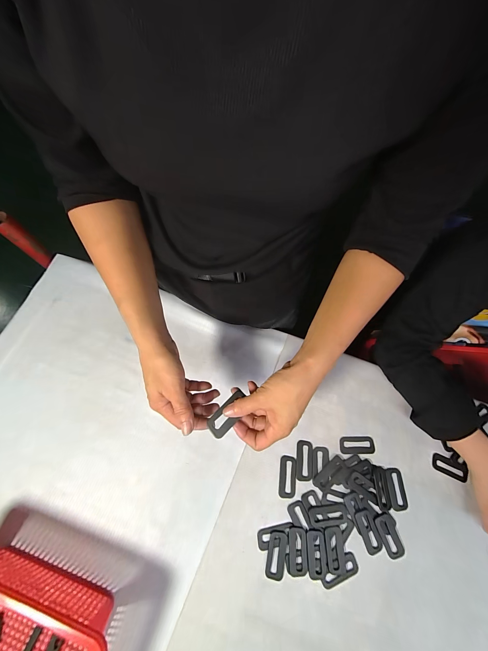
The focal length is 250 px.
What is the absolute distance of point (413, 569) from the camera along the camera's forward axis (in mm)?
375

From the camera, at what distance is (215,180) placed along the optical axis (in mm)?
236

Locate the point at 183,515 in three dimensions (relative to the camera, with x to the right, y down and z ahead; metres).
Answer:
(-0.094, 0.296, 0.383)

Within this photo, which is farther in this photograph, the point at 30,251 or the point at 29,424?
the point at 30,251

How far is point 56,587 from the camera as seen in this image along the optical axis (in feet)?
1.071

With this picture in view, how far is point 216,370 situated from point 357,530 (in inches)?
13.28

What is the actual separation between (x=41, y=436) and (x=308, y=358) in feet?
1.511

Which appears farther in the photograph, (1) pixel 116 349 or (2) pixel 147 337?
(1) pixel 116 349

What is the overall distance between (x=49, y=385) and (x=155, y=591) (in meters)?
0.362

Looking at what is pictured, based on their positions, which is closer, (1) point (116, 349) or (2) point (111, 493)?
(2) point (111, 493)

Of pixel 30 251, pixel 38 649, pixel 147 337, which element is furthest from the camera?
pixel 30 251

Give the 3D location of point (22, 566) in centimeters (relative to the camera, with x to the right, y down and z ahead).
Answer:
(-30.4, 33.1, 33.7)

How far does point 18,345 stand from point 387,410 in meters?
0.698

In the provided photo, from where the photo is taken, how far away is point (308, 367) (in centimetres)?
26.0

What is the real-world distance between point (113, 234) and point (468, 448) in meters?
0.608

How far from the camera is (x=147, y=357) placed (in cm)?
27.5

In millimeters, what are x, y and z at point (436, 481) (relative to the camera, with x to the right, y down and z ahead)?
(327, 265, 418)

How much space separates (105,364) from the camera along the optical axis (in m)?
0.456

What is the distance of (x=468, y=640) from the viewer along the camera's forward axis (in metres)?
0.354

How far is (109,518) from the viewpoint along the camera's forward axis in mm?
377

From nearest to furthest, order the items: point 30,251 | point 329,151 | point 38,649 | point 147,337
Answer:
point 329,151
point 147,337
point 38,649
point 30,251

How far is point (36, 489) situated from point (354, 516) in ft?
1.657

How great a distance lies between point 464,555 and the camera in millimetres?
383
